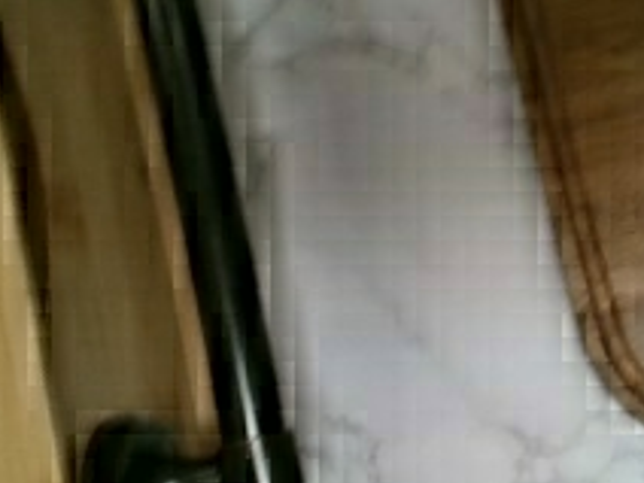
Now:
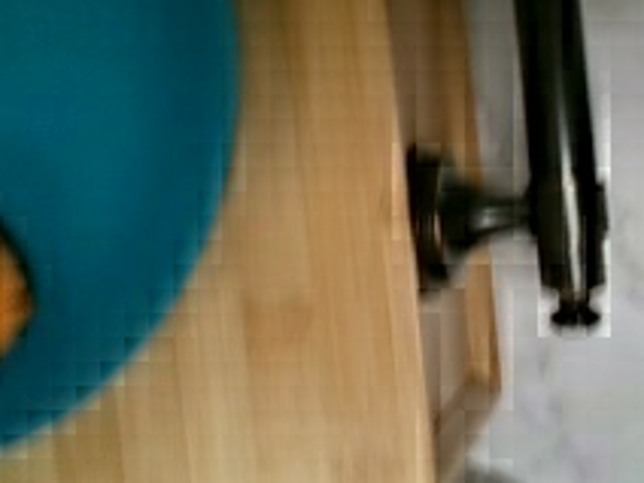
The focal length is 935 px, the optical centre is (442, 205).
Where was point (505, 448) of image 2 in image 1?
out of view
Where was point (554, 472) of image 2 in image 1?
out of view
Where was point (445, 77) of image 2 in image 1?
[177, 337]
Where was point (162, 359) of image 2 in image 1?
out of view
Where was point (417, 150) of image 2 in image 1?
[117, 423]
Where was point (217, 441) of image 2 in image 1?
out of view
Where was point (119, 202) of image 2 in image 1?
out of view
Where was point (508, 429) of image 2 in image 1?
out of view
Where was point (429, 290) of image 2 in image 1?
out of view
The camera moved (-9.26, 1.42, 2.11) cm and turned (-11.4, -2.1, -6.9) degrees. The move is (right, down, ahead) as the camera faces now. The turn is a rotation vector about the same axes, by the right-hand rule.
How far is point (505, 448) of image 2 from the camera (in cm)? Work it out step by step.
Same point in image 1: out of view, so can't triangulate
Depth by eye ≈ 38.9 cm
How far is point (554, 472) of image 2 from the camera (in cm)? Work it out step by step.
Same point in image 1: out of view, so can't triangulate
Depth by eye ≈ 38.6 cm
